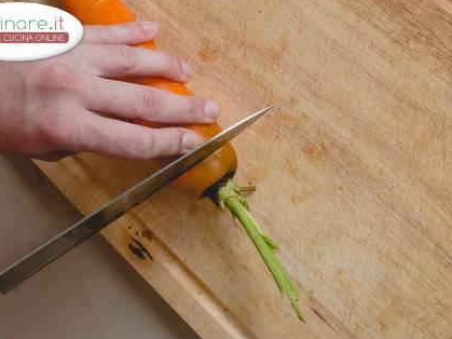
**Is the knife near (90,225) less than 100cm out from the lens?**
Yep.

**which is deeper the surface at (112,69) or the surface at (72,261)**
I'd go with the surface at (72,261).

**I need the actual distance from the knife near (90,225) to the green leafy stalk near (259,240), not the on-screen one. Give it in cm.**
Roughly 10.2cm.

**Quick check: how far is the surface at (112,69) from the surface at (65,126), in cm?**
My estimate is 4.6cm.

**distance camera the green leafy stalk near (259,240)
Give it in cm.**
Looks like 50.8cm.

**How far does the surface at (65,126) lie from the point of view of this shot, in cm?**
The depth is 50.4cm.

